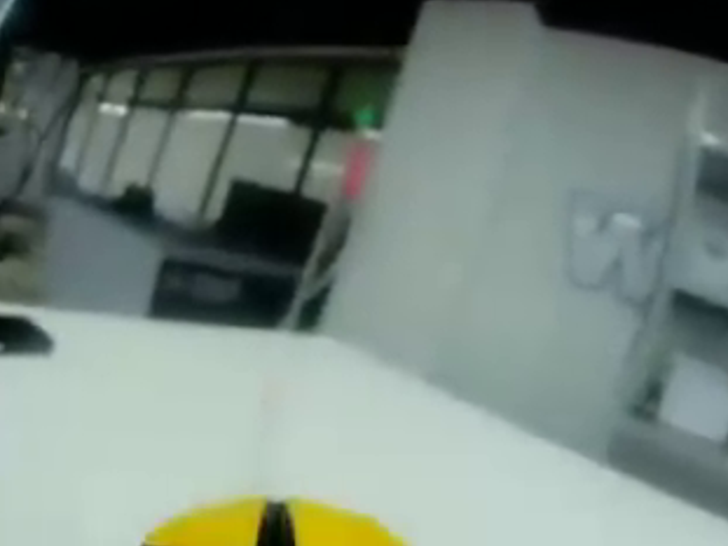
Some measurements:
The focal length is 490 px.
(1) Which has the lower depth value, the surface at (408,151) or the surface at (5,481)?
Solution: surface at (5,481)
(2) i need the depth for the surface at (211,125)
Give it in meters.
Solution: 4.04
(3) please estimate depth for the surface at (499,198)
Give it in meters.
Solution: 2.56
